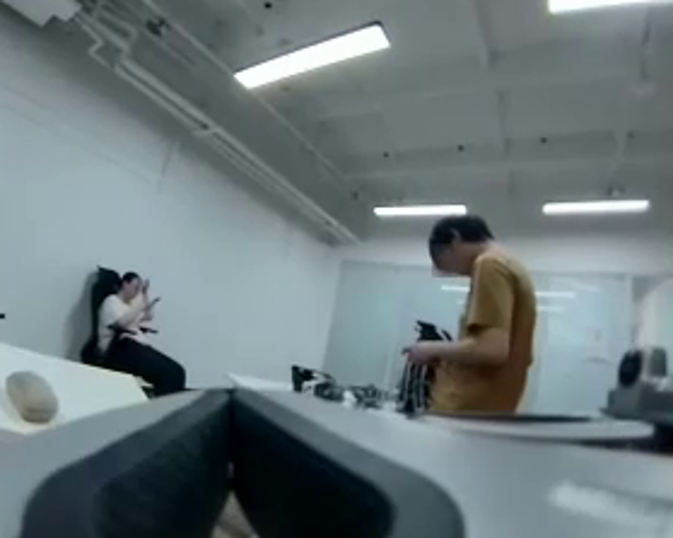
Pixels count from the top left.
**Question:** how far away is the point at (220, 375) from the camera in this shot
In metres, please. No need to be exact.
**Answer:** 3.94

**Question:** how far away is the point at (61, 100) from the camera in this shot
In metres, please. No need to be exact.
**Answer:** 2.05

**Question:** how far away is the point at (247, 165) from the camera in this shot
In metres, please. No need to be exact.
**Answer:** 3.61

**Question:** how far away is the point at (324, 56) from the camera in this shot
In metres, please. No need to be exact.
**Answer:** 2.08

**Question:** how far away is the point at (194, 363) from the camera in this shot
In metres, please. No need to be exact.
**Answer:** 3.58

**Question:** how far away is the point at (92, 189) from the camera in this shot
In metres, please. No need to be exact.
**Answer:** 2.42

